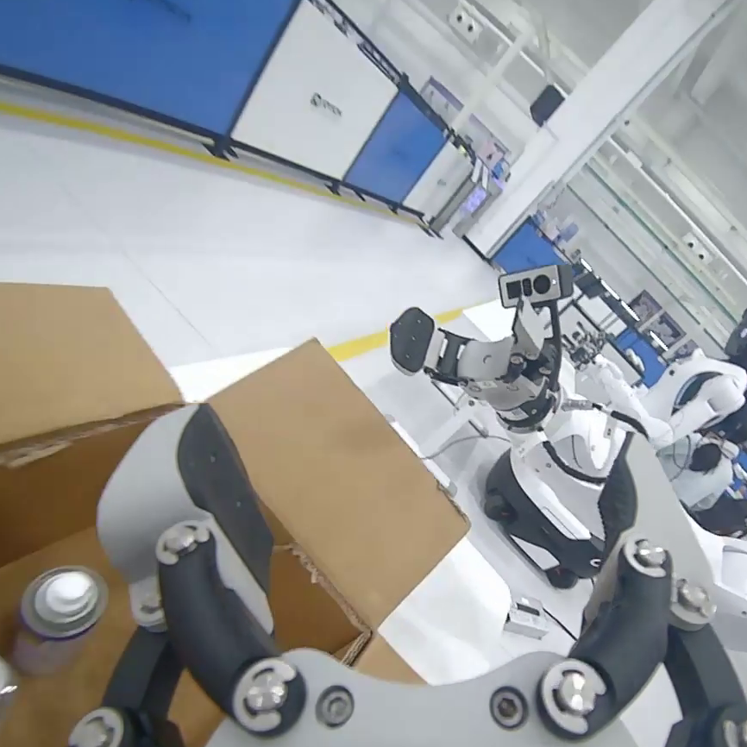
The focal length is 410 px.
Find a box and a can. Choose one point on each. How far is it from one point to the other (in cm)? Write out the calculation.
Box: at (4, 398), depth ≈ 22.7 cm
Can: at (62, 607), depth ≈ 22.7 cm
Difference across the image ≈ 12.6 cm
Depth difference = 22.7 - 22.7 = 0.0 cm
Total distance = √(difference across the image² + depth difference²) = √(12.6² + 0.0²) = 12.6 cm
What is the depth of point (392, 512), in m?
0.325
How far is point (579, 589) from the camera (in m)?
2.084
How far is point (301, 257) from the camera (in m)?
2.566
